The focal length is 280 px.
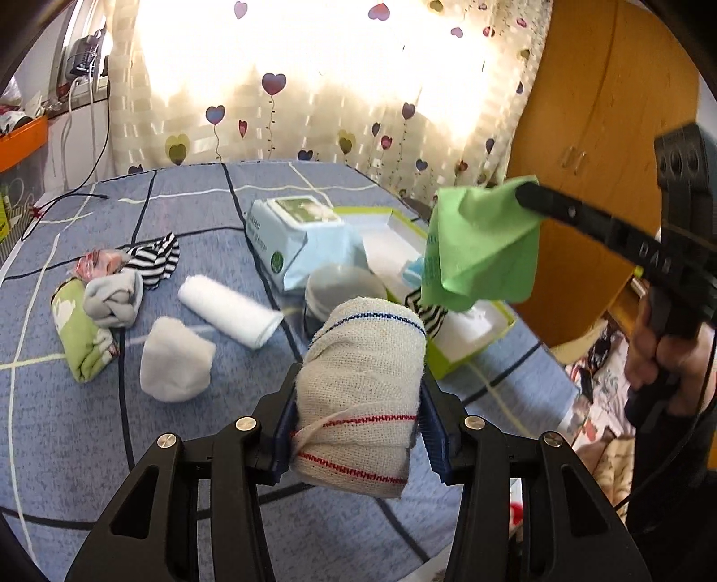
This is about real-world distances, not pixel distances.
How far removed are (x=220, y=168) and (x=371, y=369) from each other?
59.5 centimetres

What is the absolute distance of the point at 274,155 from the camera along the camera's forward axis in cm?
66.5

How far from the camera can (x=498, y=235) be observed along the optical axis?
15.9 centimetres

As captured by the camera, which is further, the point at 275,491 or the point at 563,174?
the point at 563,174

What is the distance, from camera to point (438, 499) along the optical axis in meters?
0.167

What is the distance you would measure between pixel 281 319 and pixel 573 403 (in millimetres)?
391

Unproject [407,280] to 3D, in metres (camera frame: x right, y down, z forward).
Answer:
(0.067, -0.026, 0.357)

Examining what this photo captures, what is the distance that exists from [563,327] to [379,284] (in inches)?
39.69

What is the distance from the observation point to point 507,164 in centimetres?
89.2

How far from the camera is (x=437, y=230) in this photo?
180 mm

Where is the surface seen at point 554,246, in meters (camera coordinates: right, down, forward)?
(0.747, -0.205, 0.828)

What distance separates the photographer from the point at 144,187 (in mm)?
376

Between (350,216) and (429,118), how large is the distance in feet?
2.252

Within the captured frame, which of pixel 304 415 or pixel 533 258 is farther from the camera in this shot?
pixel 533 258

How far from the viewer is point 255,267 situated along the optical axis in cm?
30.3

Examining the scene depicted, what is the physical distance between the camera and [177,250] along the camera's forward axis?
0.264 meters

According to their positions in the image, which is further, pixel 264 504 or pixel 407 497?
pixel 407 497
